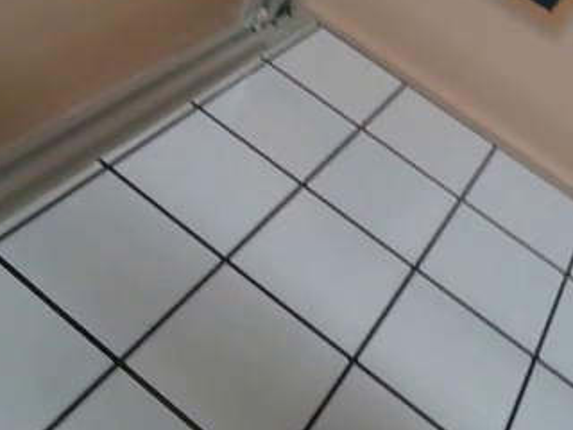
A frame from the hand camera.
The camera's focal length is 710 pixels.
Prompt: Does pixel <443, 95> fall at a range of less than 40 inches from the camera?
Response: Yes.

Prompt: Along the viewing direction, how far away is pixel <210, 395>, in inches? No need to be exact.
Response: 15 inches.

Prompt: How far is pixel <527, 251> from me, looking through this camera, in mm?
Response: 561 millimeters.

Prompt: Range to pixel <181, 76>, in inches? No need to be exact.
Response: 22 inches.

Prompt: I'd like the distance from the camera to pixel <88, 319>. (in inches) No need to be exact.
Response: 15 inches.

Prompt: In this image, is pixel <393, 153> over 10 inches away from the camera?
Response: Yes.

